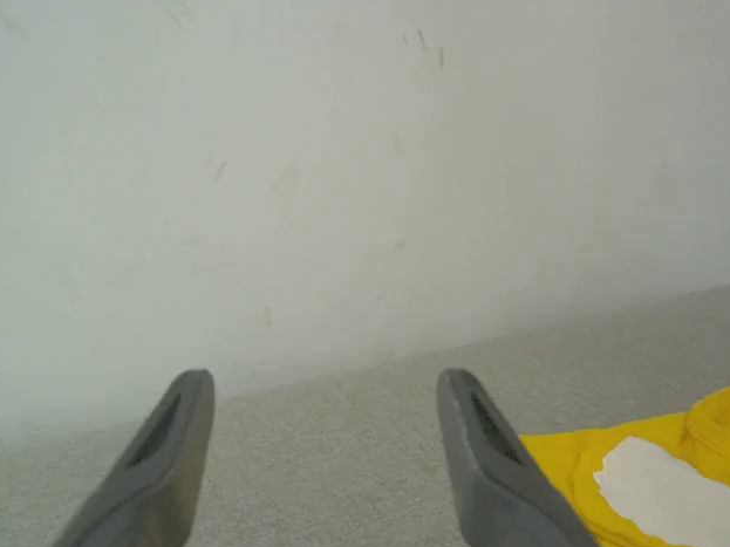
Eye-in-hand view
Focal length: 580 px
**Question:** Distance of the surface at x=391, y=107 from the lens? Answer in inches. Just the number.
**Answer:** 17.9

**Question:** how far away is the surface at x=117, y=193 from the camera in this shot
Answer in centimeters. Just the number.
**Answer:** 40.0

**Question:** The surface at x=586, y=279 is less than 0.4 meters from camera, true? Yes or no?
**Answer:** no

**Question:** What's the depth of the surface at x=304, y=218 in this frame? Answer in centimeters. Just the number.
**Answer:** 46.4

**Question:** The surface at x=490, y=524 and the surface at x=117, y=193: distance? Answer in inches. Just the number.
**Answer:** 15.2

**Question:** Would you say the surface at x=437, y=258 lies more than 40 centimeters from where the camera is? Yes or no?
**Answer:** yes

